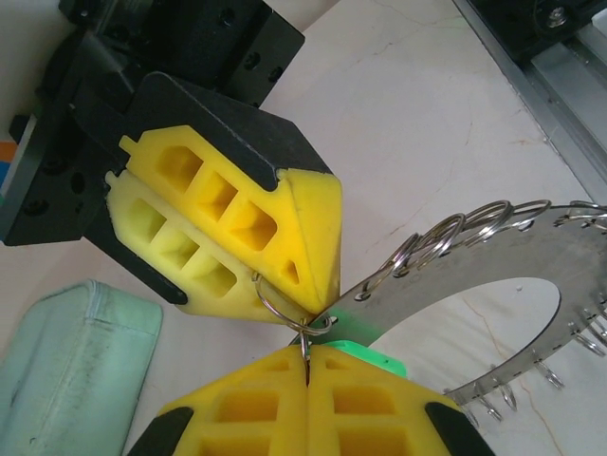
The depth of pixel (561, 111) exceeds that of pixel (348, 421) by 18.8 centimeters.
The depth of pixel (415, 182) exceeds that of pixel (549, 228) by 20.7 centimeters.
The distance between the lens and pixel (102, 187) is 9.8 centimeters.
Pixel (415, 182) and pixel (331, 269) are 22.0 centimeters apart.
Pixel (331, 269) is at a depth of 10.1 centimeters.
